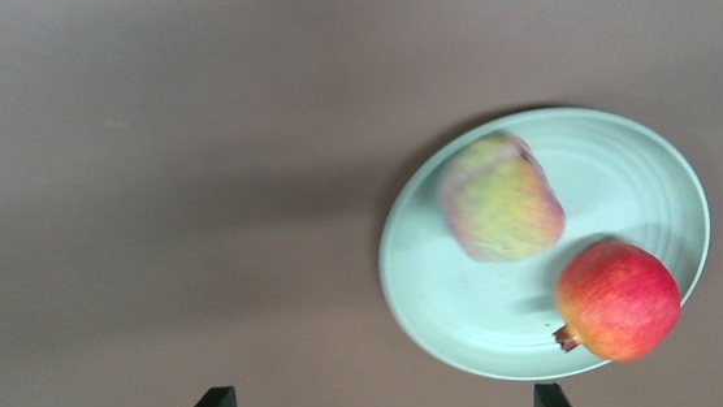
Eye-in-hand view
To keep a tool well away from the apple, on which side of the fruit at pixel (x=501, y=198) should it wait, right or left in the image?
(1) left (2) right
-> 1
Looking from the camera, on which side of the apple would you fail to find the fruit at pixel (x=501, y=198), right or left?
(1) right (2) left
-> 1
From the point of view of a person staring straight into this camera, is the plate at pixel (x=624, y=176) toward their right or left?
(1) right (2) left
-> 2
